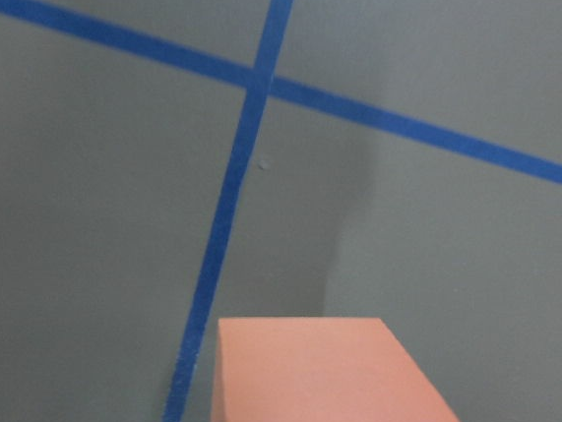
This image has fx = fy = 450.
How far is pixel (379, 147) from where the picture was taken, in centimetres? 22.9
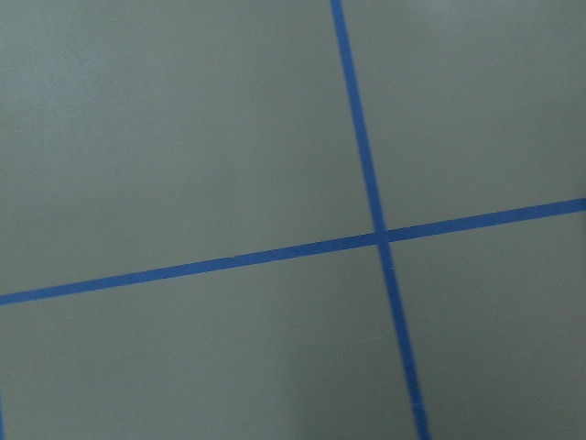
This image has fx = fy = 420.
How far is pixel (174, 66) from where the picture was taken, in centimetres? 40.7
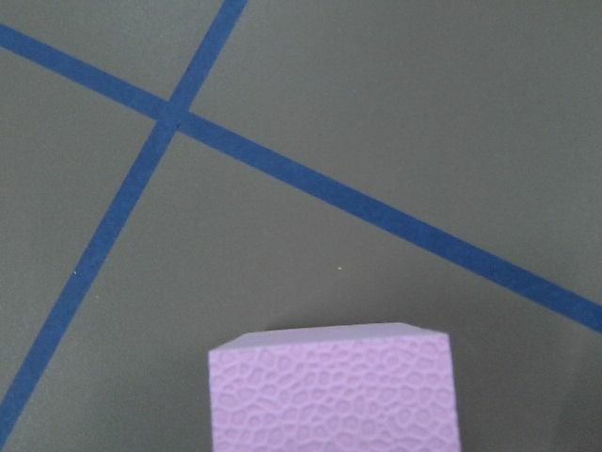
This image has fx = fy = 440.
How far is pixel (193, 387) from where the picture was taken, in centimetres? 18.0
